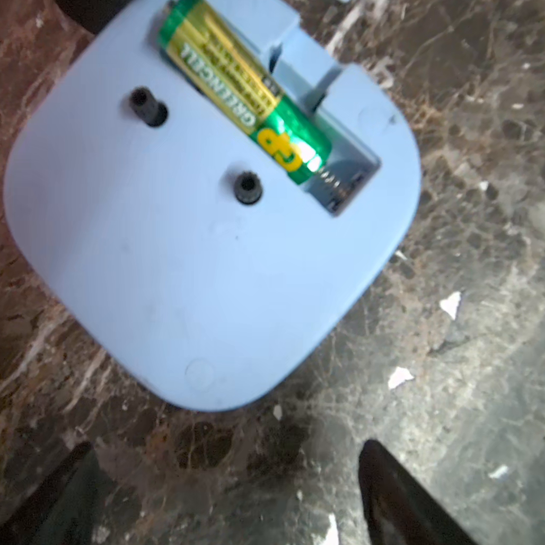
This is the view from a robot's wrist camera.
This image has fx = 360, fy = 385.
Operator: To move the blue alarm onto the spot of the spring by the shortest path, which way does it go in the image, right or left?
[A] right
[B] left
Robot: A
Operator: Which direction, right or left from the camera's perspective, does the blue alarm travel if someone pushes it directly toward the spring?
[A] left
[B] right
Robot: B
